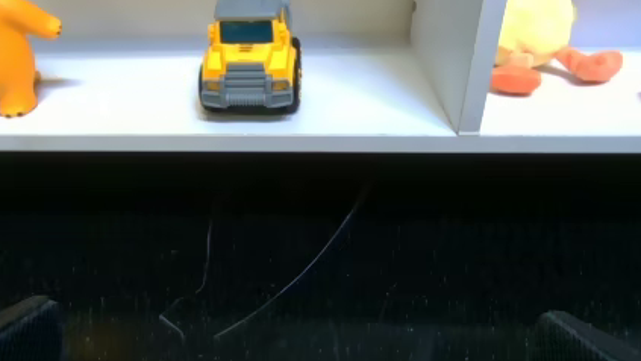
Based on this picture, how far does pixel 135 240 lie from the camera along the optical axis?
1.157 ft

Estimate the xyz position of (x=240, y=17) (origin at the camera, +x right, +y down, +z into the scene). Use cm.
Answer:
(-4.7, -9.5, 28.4)

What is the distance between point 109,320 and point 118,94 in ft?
0.52

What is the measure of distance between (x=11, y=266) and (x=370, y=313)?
0.822 ft

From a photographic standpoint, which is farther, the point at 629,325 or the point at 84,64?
the point at 84,64

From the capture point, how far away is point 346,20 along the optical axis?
1.467ft

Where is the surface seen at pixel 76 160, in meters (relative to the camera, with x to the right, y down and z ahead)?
(-0.231, -0.019, 0.444)

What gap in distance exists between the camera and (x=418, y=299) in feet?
1.03

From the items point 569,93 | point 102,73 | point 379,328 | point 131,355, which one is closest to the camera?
point 131,355

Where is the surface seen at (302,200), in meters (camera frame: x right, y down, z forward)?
(-0.016, 0.017, 0.399)

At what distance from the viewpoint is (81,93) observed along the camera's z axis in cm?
34.6

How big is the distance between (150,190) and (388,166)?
21.0 cm

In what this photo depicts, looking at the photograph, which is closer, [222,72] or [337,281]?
[222,72]

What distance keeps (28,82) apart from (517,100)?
1.071 ft

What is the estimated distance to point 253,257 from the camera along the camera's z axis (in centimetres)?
34.2

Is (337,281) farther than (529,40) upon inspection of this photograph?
No

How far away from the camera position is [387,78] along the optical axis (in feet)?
1.21

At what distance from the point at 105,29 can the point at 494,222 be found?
381 mm

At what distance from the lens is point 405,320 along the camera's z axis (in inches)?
11.77

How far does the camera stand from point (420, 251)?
353 mm

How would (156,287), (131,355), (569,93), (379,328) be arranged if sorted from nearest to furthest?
(131,355), (379,328), (156,287), (569,93)

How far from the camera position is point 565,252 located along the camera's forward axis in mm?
355

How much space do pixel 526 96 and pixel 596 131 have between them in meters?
0.05
